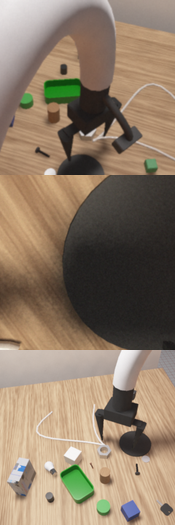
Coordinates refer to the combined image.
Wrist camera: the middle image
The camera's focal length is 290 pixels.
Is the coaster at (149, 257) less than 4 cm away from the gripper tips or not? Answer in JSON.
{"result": false}

